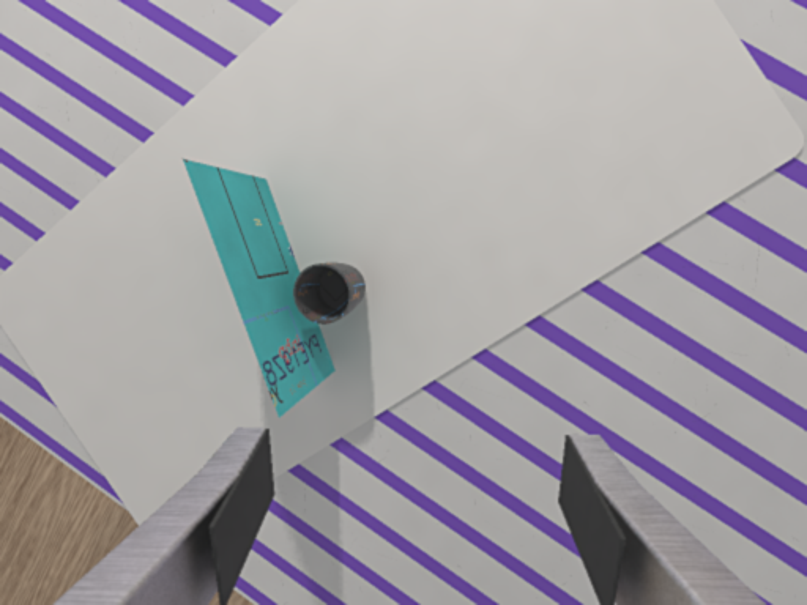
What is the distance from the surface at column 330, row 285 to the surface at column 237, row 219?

3 inches.

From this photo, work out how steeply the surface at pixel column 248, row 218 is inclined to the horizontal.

90 deg.

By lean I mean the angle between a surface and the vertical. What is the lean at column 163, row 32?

90 deg.

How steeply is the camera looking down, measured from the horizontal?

76 deg.

